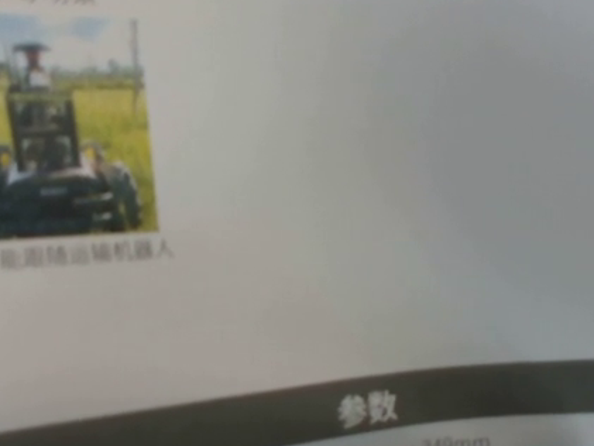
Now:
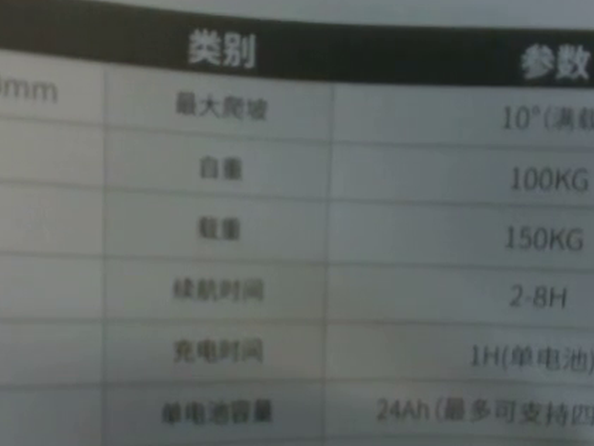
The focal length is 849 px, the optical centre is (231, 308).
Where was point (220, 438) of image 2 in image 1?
out of view
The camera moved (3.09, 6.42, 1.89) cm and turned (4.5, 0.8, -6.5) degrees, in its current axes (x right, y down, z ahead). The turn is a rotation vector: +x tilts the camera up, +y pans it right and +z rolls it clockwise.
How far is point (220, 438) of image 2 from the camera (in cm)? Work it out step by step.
Same point in image 1: out of view, so can't triangulate
Depth: about 12.1 cm
